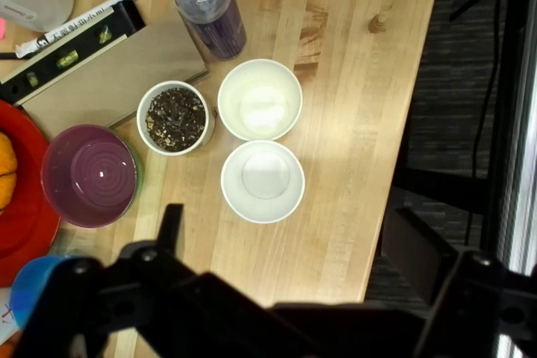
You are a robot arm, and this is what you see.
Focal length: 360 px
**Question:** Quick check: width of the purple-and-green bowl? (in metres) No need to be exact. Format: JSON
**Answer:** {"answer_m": 0.12}

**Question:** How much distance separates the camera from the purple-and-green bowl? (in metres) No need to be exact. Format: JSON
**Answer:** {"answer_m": 0.46}

